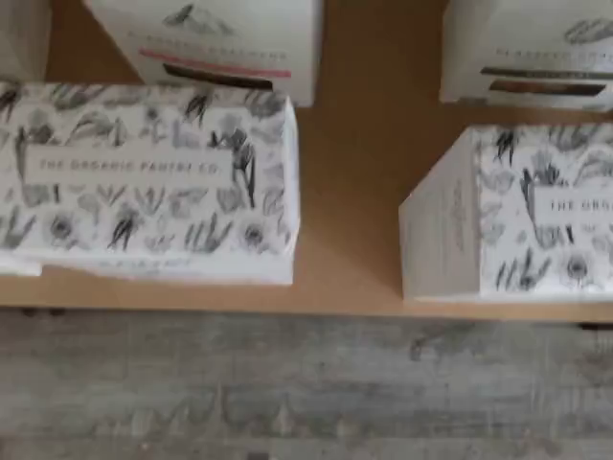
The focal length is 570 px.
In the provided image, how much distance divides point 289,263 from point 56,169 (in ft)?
0.376

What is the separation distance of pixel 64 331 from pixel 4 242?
0.265 metres

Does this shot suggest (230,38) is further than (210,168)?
Yes

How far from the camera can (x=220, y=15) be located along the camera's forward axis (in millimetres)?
293

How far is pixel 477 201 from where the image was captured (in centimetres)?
21.9

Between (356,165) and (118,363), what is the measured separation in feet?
0.791

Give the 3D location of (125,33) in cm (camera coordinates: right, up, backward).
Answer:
(-10.6, 11.7, -32.8)

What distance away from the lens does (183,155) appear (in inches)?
8.47

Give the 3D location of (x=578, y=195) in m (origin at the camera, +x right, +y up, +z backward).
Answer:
(0.099, 0.017, -0.218)

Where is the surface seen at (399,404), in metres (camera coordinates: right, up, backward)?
(0.067, -0.129, -0.455)

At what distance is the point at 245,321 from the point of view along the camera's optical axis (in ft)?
1.517

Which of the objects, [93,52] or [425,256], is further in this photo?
[93,52]

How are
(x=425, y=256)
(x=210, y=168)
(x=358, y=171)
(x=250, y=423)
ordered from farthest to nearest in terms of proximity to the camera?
(x=250, y=423) → (x=358, y=171) → (x=425, y=256) → (x=210, y=168)

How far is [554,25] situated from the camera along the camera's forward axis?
1.002 feet

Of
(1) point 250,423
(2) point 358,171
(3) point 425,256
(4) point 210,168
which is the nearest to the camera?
(4) point 210,168

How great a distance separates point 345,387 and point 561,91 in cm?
26.6

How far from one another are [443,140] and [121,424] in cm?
32.3

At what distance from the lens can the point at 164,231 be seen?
0.705ft

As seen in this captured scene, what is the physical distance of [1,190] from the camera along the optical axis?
8.48 inches

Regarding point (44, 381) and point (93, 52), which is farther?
point (44, 381)

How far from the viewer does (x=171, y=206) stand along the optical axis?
8.46 inches

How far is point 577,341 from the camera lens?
46.8 cm

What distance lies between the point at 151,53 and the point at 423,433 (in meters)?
0.336
